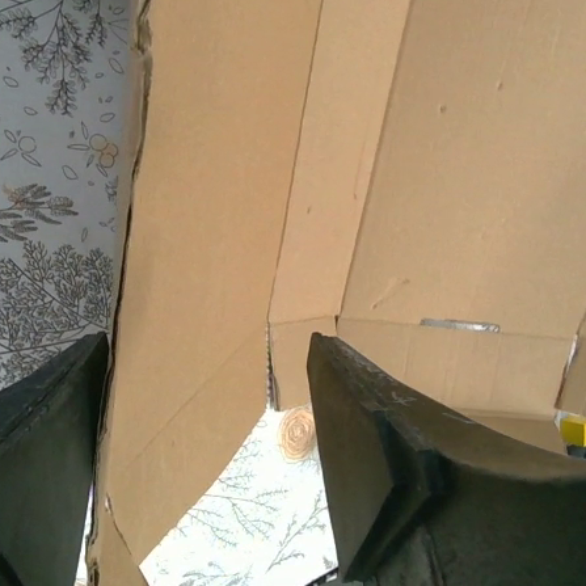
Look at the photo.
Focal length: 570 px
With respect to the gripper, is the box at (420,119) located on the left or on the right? That's right.
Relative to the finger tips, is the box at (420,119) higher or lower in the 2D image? The box at (420,119) is higher in the 2D image.
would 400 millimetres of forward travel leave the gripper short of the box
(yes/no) No.
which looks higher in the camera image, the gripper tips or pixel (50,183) Pixel (50,183) is higher in the camera image.
